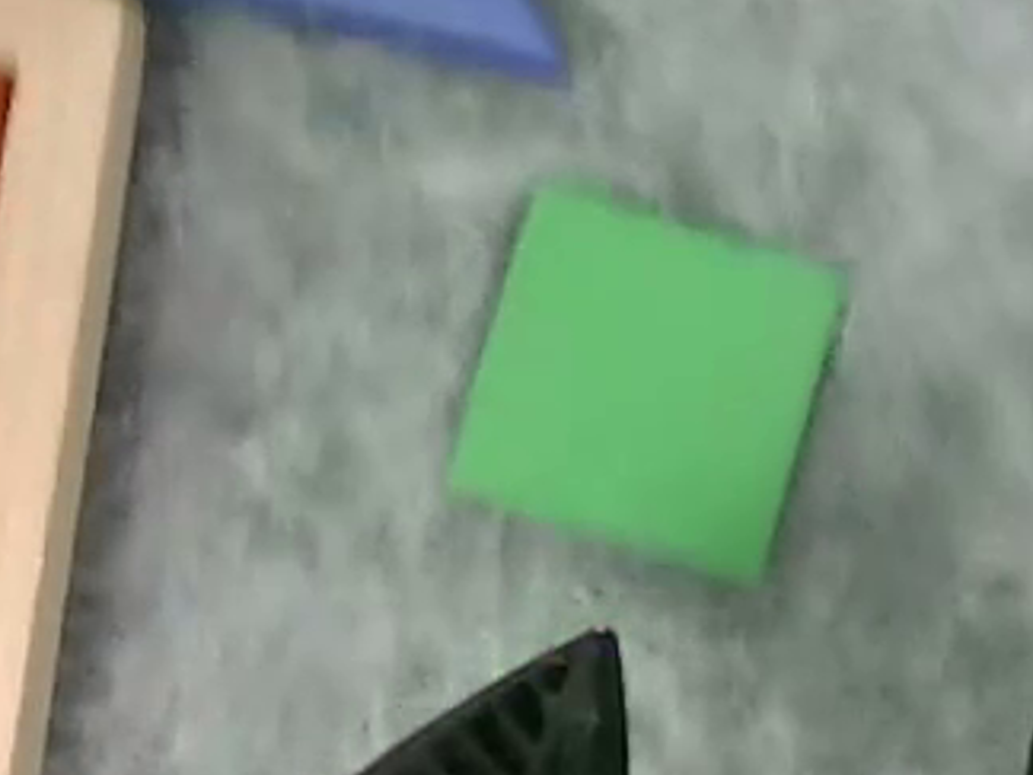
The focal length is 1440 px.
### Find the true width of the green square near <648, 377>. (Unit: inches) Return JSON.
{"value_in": 1.5}

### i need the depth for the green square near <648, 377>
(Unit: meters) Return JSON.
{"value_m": 0.161}

